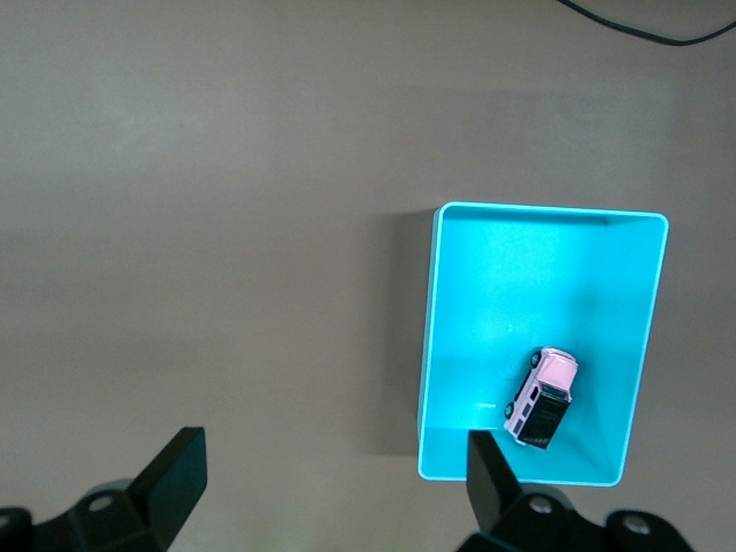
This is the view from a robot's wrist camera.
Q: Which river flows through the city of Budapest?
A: The Danube flows through Budapest.
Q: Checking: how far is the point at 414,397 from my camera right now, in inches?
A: The point at 414,397 sits about 22.6 inches away.
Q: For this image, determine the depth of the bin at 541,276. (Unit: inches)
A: Depth: 21.2 inches.
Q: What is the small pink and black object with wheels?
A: The small pink and black object is a toy car.
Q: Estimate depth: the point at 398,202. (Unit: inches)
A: Maybe 20.4 inches.
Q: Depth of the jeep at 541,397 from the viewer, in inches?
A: I'd say 20.4 inches.
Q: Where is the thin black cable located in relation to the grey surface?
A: The thin black cable is lying on the grey surface.
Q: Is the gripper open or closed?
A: The gripper is open.
